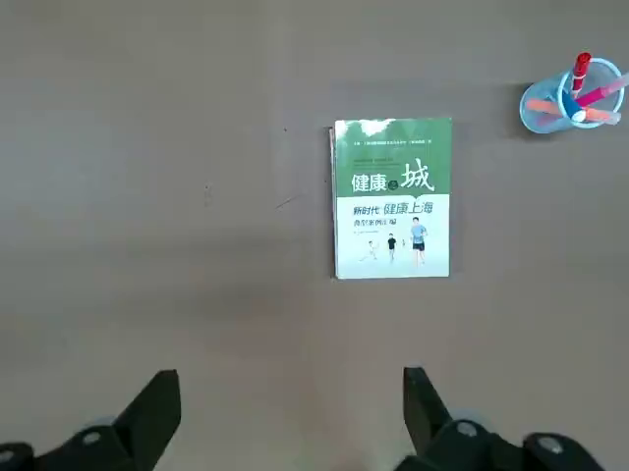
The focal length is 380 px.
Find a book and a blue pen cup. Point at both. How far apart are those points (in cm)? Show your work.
Book: at (389, 162), depth ≈ 56.7 cm
Blue pen cup: at (603, 73), depth ≈ 52.5 cm
Difference in the image plane ≈ 31.3 cm
Depth difference = 56.7 − 52.5 = 4.2 cm
Distance = √(difference in the image plane² + depth difference²) = √(31.3² + 4.2²) = 31.6 cm
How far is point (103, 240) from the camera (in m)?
0.621
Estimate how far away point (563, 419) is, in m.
0.680
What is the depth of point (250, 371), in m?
0.657
